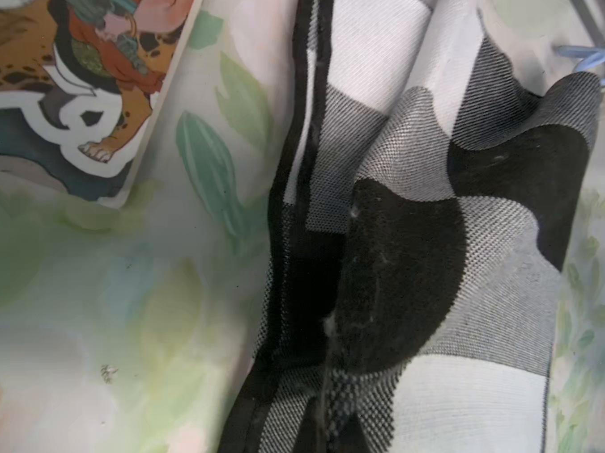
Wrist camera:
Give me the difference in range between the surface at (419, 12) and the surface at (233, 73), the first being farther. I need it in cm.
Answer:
3.5
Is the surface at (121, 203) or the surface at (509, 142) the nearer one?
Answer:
surface at (121, 203)
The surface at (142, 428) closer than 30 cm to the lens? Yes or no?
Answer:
yes
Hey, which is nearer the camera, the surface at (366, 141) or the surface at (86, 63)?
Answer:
surface at (86, 63)
